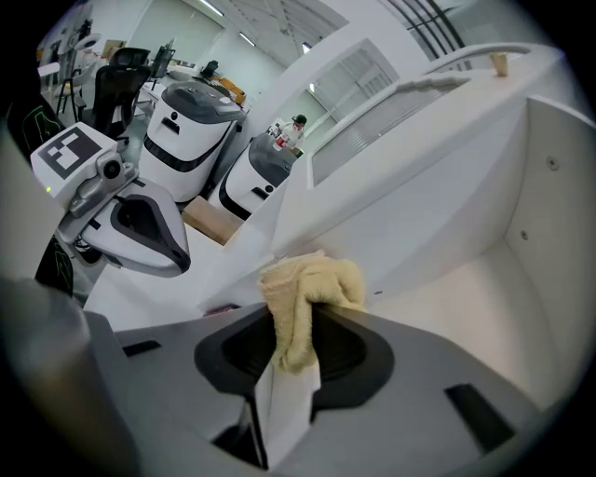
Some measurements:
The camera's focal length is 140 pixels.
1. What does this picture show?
A wrist or gripper camera's view of a yellow cloth at the gripper's jaws, with white fixtures, another gripper and some rounded white machines in a bright room.
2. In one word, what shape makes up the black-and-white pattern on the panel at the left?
Squares
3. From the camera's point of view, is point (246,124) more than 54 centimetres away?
yes
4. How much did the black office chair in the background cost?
Can't tell from the photo
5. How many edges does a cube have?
Twelve edges
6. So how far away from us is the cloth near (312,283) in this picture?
It's 9.6 centimetres away.
